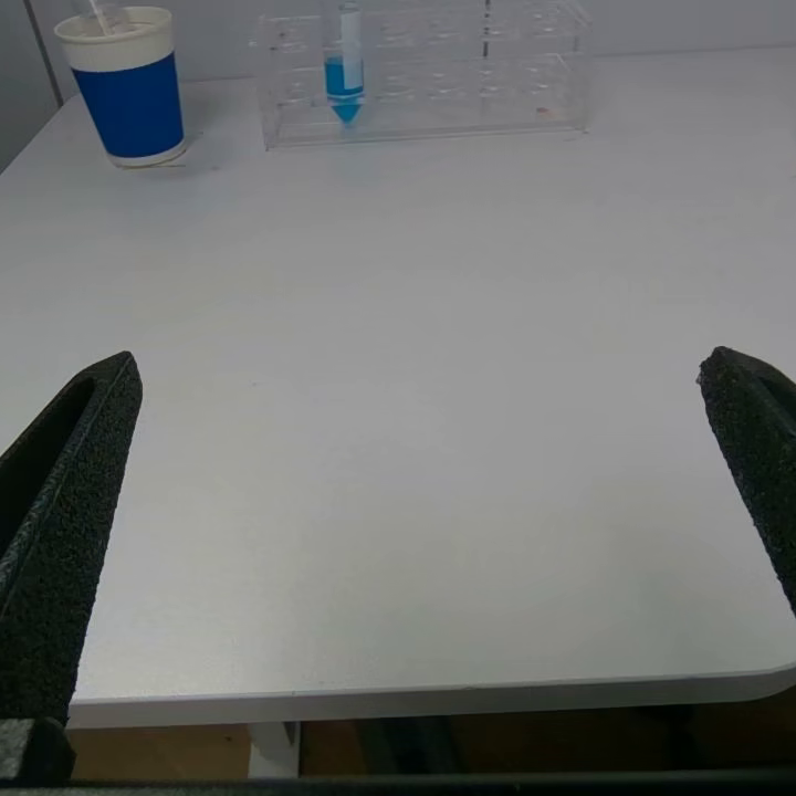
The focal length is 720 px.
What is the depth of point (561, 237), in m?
0.41
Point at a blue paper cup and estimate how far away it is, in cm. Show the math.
Position in the image: (122, 59)
Endpoints: (84, 96), (177, 78)
Apparent size = √((177 - 84)² + (96 - 78)²) = 95 px
Actual size ≈ 6.5 cm
Distance from the camera = focal length × actual size / apparent size = 720 × 6.5 / 95 = 49.3 cm
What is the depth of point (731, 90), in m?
0.57
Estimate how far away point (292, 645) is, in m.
0.23
